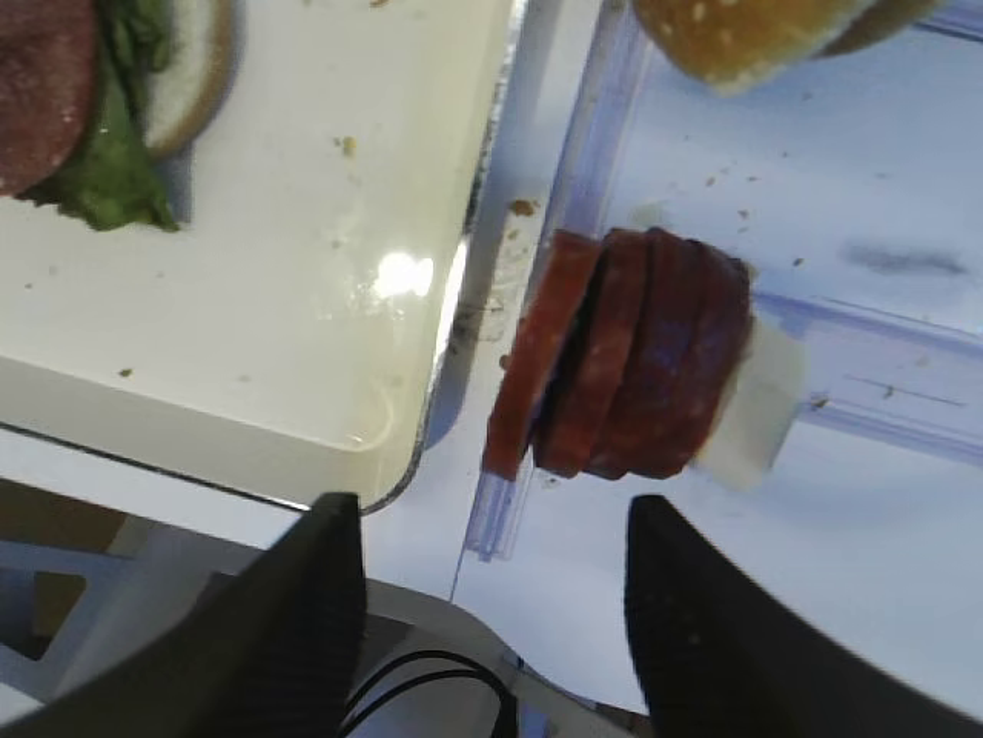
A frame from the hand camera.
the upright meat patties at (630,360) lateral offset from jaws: 3.0 centimetres right.
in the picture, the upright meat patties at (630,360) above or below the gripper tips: Above.
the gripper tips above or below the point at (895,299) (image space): Below.
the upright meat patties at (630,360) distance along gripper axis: 5.3 centimetres.
